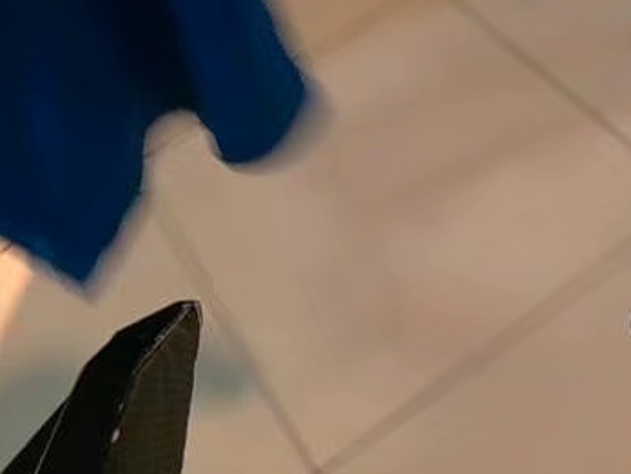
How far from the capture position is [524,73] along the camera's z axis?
89.7 cm

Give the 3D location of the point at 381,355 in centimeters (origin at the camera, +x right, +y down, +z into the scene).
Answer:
(7.3, 12.9, 81.0)

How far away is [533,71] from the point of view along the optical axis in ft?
2.935

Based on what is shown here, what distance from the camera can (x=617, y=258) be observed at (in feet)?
2.567

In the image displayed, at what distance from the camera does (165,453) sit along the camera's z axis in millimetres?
91

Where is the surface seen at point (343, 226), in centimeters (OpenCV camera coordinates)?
(3.4, -1.4, 87.8)

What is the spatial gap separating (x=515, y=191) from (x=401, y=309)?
0.626 feet

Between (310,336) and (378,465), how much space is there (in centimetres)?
16.0

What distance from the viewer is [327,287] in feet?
2.802

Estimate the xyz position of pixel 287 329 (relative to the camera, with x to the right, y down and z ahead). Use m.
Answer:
(-0.032, 0.105, 0.848)

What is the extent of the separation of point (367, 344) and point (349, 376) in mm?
41

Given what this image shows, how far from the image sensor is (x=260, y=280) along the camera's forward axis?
879 millimetres

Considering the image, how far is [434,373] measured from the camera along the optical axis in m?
0.788

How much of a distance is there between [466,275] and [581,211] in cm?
14.8

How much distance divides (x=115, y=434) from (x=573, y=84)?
34.90 inches

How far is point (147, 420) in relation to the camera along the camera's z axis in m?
0.088

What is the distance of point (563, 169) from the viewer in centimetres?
83.6
